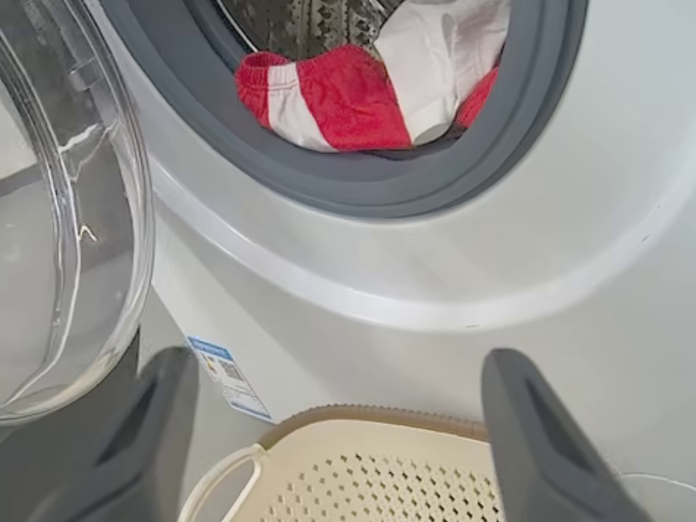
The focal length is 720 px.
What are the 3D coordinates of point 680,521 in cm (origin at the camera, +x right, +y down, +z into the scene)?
(20.2, 15.9, 44.6)

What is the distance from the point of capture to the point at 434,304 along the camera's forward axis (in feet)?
1.543

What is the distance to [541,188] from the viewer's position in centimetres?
36.8

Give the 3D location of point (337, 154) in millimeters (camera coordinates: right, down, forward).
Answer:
(-7, -71, 482)

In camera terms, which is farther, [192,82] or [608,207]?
[192,82]

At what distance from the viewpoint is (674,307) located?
343mm

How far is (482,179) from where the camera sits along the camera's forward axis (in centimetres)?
38.3

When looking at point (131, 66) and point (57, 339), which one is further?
point (131, 66)

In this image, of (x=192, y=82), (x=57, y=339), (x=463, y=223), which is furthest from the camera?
(x=192, y=82)

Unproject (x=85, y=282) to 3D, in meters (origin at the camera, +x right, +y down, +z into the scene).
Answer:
(-0.124, 0.010, 0.335)

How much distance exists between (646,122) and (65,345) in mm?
271

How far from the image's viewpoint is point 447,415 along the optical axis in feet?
1.708

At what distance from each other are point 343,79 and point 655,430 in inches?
11.35

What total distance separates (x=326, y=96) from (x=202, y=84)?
0.087 metres

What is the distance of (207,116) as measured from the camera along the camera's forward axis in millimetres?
492

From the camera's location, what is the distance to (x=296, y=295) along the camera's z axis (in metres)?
0.535

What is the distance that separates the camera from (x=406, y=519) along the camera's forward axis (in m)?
0.583

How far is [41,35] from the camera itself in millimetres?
331

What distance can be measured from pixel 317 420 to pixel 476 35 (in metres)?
0.306

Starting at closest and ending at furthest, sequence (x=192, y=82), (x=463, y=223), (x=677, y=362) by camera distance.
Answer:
(x=677, y=362) → (x=463, y=223) → (x=192, y=82)

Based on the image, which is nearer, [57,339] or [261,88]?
[57,339]

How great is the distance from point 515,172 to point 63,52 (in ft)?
0.761

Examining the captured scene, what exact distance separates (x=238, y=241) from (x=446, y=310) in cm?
17.9
